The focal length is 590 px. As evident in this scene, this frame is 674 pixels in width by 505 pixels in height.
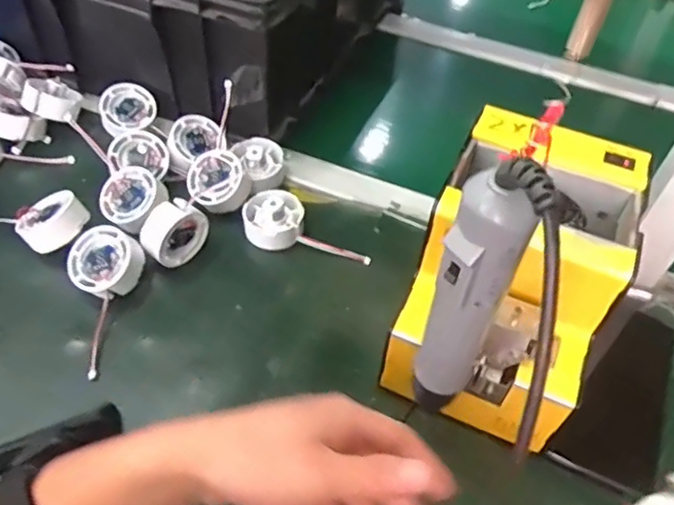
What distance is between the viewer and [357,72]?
0.807m

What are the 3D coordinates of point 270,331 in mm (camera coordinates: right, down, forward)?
(-54, 63, 476)

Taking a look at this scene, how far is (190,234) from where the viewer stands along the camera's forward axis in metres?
0.511

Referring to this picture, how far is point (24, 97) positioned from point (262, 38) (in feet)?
0.898

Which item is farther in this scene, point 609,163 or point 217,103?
point 217,103

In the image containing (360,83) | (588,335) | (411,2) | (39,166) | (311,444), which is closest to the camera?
(311,444)

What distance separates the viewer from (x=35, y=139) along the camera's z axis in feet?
1.997

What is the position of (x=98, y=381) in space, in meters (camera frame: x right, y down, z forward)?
(-0.177, 0.097, 0.441)

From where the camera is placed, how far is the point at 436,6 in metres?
1.030

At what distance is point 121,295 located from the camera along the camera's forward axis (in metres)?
0.485

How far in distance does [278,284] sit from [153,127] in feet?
0.806

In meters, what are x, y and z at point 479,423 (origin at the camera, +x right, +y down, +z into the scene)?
(0.099, 0.119, 0.411)

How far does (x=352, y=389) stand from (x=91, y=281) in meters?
0.228

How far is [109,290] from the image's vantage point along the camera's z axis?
475 millimetres

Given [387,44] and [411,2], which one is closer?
[387,44]

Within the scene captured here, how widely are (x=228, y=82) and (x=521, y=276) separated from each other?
0.350m

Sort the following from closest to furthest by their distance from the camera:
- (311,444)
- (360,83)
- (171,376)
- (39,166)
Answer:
1. (311,444)
2. (171,376)
3. (39,166)
4. (360,83)

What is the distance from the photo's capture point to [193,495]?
0.309m

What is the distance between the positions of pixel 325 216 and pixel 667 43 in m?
0.812

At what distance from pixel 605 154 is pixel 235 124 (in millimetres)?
347

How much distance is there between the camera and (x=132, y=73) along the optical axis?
0.683 meters

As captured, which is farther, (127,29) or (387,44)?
(387,44)

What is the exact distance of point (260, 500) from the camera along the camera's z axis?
0.285 metres
